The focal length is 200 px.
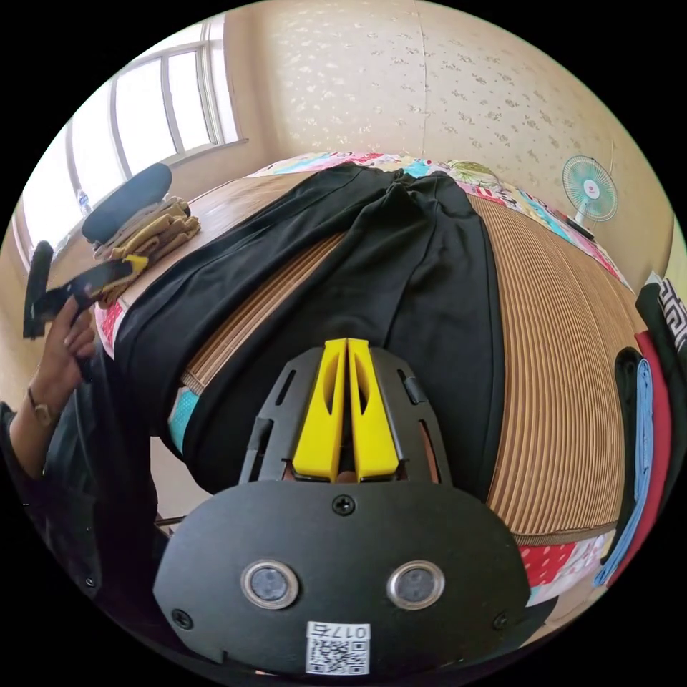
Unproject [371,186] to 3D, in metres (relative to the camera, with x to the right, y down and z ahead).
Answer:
(0.068, -0.403, 0.395)

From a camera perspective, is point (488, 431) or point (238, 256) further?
point (238, 256)

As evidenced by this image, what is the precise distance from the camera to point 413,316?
0.176 m

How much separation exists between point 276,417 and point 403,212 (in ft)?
1.183

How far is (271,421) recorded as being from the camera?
0.074 m

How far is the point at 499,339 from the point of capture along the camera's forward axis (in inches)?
6.24

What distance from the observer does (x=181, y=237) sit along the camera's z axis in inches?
12.95

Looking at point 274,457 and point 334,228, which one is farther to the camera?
point 334,228

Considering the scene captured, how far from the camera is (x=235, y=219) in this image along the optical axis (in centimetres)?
37.5

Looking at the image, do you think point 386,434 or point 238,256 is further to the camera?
point 238,256

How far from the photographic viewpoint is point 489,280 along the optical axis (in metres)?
0.202

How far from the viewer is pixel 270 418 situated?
74 millimetres

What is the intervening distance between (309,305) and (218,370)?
0.102m

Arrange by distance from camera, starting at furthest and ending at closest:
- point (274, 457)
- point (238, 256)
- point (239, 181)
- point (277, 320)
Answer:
1. point (239, 181)
2. point (238, 256)
3. point (277, 320)
4. point (274, 457)

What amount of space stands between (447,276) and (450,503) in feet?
0.751

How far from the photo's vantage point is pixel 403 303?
183 millimetres

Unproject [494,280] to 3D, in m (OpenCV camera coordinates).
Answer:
(0.191, -0.088, 0.202)

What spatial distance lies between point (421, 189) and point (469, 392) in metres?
0.537

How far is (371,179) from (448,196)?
209 millimetres

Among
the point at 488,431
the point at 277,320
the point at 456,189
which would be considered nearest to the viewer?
the point at 488,431

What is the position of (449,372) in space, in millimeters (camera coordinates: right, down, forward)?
(85, 18, 146)

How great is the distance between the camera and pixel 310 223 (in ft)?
0.944

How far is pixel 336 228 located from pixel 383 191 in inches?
7.13
